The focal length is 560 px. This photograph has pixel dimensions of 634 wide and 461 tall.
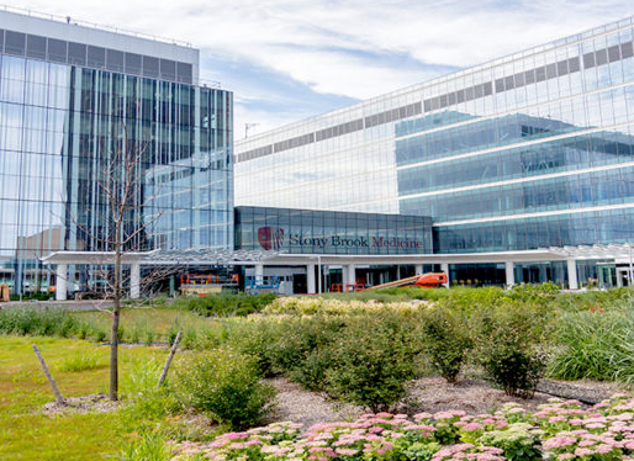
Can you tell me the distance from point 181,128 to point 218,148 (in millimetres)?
4088

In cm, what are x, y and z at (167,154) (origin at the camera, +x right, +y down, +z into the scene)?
(-1429, -727, 5422)

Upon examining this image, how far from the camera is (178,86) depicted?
56.3 m

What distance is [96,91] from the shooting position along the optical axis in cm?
5248

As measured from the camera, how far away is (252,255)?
49786mm

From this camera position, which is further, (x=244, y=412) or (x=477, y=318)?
(x=477, y=318)

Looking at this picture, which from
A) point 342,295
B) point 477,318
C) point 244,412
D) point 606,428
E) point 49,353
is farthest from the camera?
point 342,295

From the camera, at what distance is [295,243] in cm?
5731

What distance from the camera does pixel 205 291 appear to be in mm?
52839

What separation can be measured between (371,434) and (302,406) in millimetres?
2806

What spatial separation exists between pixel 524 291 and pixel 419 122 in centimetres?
4684

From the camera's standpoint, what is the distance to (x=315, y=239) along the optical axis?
58.5 metres

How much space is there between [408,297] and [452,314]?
17.2 meters

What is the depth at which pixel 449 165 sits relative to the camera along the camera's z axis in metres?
61.5

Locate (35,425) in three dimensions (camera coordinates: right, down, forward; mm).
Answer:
(-4005, 2781, 8233)

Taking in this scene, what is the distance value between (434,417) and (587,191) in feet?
165

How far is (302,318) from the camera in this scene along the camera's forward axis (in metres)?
14.0

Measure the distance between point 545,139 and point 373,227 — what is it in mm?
19889

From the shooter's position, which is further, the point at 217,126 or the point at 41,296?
the point at 217,126

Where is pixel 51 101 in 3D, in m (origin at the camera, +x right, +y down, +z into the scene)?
(-23.73, -11.55, 51.13)

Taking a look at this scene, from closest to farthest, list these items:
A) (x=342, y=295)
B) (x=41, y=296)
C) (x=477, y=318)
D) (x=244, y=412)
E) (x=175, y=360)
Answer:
(x=244, y=412)
(x=477, y=318)
(x=175, y=360)
(x=342, y=295)
(x=41, y=296)

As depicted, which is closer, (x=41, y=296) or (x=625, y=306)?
(x=625, y=306)

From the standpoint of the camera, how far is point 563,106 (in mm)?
52461
